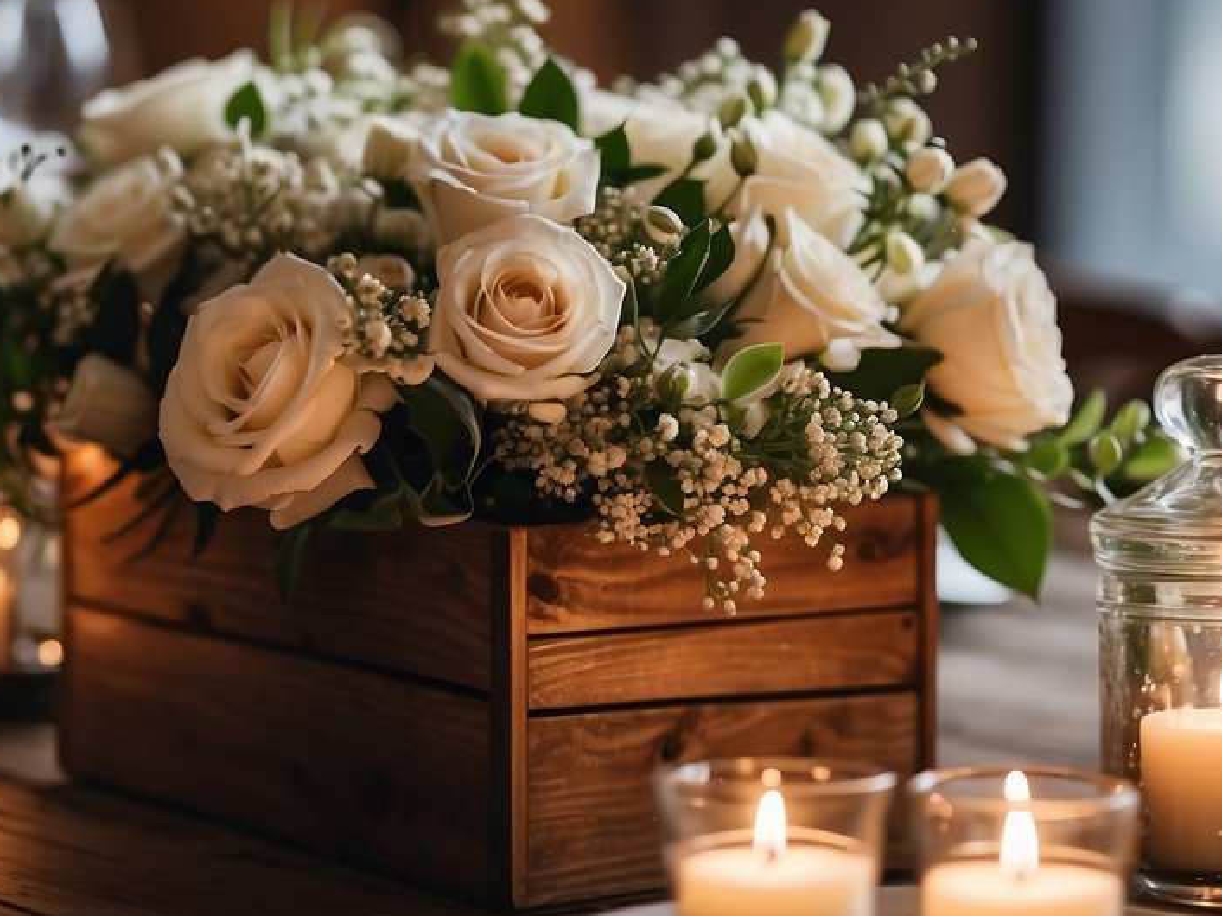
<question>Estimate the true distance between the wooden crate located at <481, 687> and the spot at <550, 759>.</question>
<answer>1.1 in</answer>
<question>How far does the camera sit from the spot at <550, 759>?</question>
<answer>40.0 in</answer>
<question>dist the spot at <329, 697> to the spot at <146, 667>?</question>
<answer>3.9 in</answer>
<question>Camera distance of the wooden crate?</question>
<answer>40.1 in</answer>
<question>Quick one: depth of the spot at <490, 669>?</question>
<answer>39.9 in</answer>
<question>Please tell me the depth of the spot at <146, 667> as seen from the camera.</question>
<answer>45.7 in</answer>
